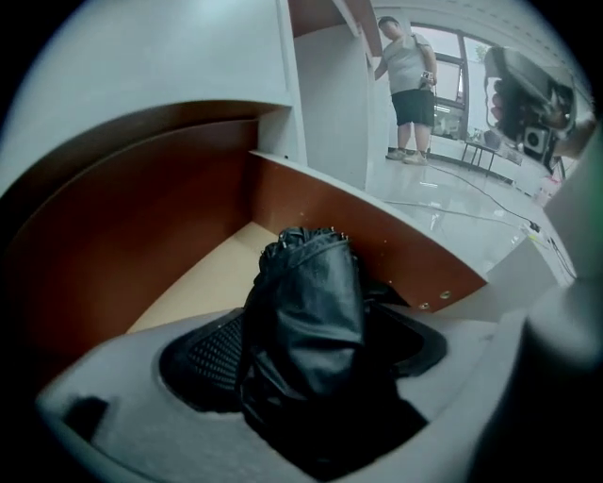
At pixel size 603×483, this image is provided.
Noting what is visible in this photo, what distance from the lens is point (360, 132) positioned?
45.8cm

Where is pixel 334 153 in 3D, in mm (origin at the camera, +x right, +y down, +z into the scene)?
(128, -372, 552)

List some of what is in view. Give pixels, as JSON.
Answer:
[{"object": "drawer", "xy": [377, 235]}]

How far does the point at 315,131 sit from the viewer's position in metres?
0.525

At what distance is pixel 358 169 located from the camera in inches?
21.71

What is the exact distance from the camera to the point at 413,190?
2.120 feet

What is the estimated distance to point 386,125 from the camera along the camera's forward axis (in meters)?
1.031

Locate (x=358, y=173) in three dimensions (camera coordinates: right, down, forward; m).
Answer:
(0.230, -0.288, 0.561)

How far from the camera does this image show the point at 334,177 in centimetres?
61.9

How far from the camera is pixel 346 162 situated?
55.7 cm

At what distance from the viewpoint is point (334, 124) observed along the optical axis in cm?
47.6

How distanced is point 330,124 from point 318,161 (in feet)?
0.562
